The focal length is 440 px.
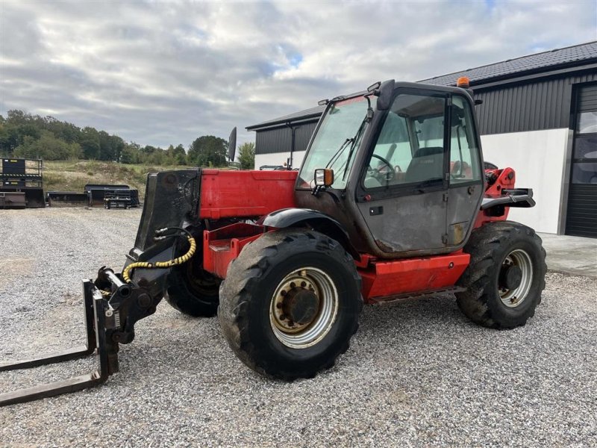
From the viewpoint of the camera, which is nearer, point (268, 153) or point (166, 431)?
point (166, 431)

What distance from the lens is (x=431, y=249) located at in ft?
14.1

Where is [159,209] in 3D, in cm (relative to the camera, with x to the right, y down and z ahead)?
(-128, -13, 401)

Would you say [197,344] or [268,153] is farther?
[268,153]

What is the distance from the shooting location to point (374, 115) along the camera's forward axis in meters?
3.88

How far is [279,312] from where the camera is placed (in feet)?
11.6

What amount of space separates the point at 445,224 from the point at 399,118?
1154 mm

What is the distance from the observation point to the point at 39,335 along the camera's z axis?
4414mm

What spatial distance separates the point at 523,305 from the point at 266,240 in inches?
124

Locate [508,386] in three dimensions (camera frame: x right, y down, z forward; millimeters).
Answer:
(1626, 1256, 3381)

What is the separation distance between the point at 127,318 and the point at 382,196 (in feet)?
7.84

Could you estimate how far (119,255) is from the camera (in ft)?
31.1

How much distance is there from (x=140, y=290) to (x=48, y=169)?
36.1 m

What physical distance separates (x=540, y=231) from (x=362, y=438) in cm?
1301

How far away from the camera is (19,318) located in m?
4.95

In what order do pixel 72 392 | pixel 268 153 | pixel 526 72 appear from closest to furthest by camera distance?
pixel 72 392, pixel 526 72, pixel 268 153

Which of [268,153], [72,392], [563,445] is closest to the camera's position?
[563,445]

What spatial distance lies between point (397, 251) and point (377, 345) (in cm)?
92

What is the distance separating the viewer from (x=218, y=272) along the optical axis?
4.04m

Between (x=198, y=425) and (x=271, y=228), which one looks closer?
(x=198, y=425)

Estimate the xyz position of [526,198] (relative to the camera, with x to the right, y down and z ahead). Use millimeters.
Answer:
(2691, -295, 5156)

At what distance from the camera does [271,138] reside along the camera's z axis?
27.0 metres

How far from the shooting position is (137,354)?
3.88m
